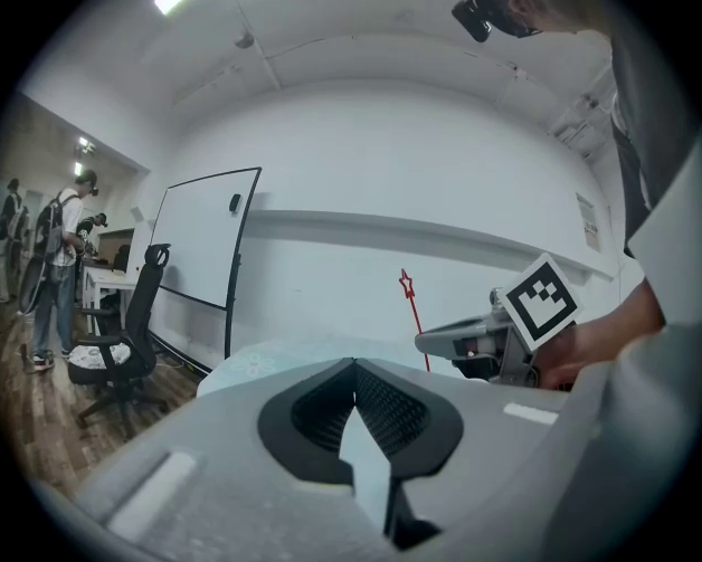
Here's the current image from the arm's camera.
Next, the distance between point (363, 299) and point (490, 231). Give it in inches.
Approx. 36.9 inches

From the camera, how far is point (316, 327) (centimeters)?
Approx. 110.1 centimeters

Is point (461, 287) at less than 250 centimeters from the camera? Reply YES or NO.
YES

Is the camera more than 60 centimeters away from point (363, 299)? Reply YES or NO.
YES

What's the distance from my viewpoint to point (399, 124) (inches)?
Approx. 39.0 inches

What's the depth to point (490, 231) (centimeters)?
Approx. 86.7 centimeters

